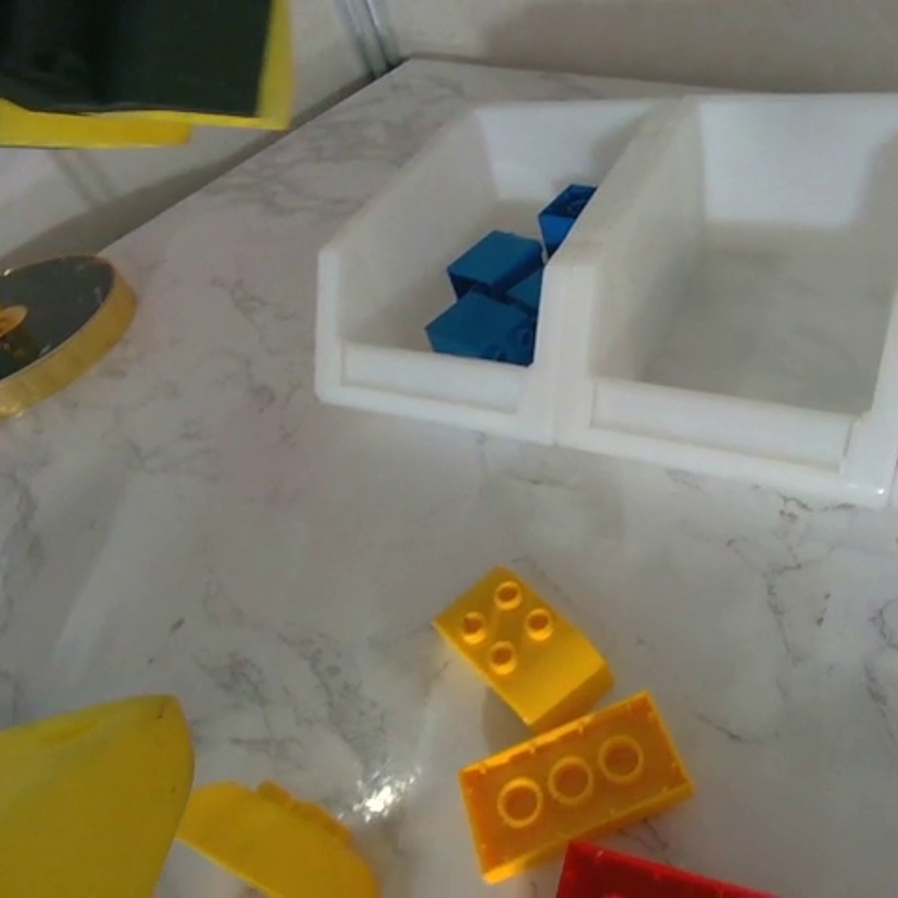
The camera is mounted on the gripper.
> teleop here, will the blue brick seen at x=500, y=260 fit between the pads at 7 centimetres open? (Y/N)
Y
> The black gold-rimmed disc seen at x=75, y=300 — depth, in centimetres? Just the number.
46.7
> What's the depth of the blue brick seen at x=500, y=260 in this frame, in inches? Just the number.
14.5
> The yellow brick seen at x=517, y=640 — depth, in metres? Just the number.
0.241
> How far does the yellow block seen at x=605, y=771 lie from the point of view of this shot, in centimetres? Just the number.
21.4
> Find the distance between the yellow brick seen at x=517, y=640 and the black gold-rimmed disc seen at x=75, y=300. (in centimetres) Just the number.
40.3
